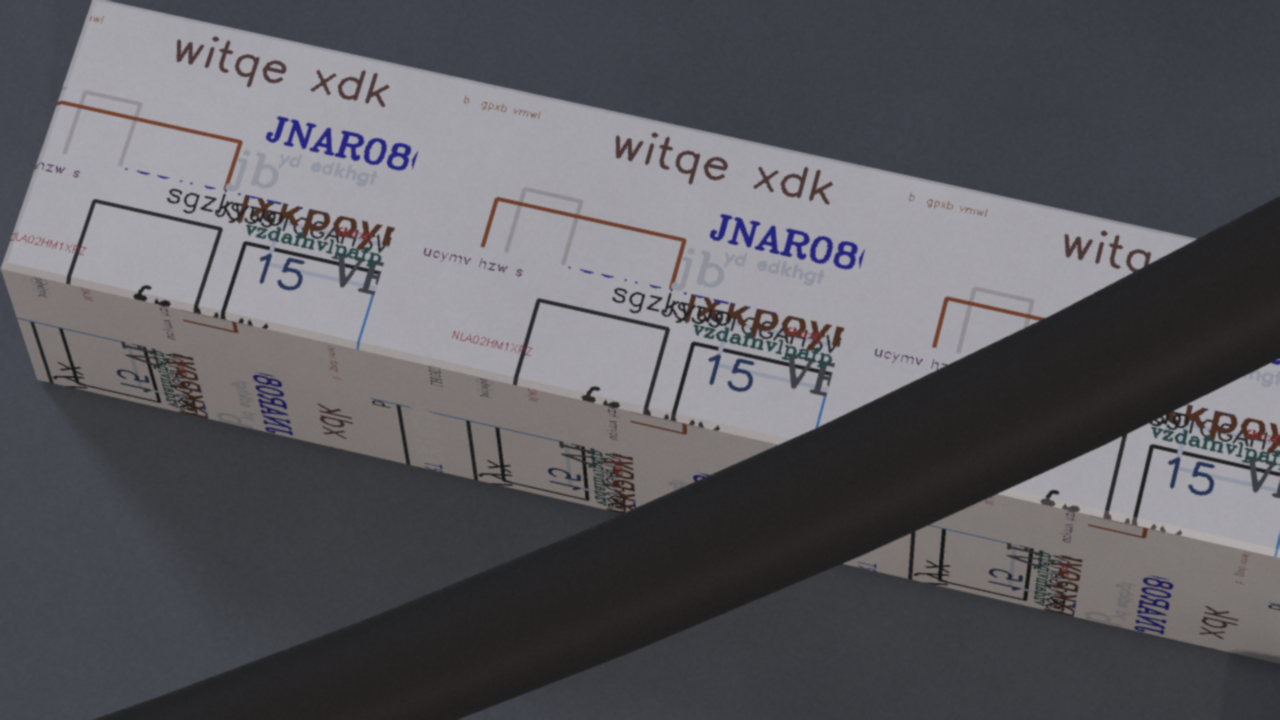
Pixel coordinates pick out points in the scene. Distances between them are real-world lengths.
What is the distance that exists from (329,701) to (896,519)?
0.06 meters

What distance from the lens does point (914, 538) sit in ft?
2.21

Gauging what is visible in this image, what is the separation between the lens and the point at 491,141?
676mm

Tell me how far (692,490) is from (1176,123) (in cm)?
31.7

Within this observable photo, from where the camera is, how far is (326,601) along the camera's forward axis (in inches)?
27.19

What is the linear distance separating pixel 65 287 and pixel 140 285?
11 millimetres

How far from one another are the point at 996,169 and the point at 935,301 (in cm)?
5.6

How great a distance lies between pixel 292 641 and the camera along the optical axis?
68.8cm

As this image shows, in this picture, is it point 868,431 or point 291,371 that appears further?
point 291,371

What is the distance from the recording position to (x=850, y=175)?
673 millimetres

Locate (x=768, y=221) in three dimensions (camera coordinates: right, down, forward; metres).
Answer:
(0.017, -0.019, 0.670)

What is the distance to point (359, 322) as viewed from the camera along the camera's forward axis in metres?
0.67

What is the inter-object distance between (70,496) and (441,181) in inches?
2.87

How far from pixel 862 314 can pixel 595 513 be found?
0.180ft

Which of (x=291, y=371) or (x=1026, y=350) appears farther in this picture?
(x=291, y=371)

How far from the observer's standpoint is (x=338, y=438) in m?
0.70

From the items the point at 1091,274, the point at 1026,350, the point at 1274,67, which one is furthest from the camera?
the point at 1274,67

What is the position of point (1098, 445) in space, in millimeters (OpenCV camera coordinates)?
(36, 7, 391)

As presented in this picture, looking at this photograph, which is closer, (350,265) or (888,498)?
(888,498)

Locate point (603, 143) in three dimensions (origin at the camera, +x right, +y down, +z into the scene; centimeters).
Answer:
(-0.5, -3.0, 67.6)

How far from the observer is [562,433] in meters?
0.67

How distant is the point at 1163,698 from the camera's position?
2.237 ft

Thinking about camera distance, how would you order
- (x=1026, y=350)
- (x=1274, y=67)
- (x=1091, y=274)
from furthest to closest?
1. (x=1274, y=67)
2. (x=1091, y=274)
3. (x=1026, y=350)
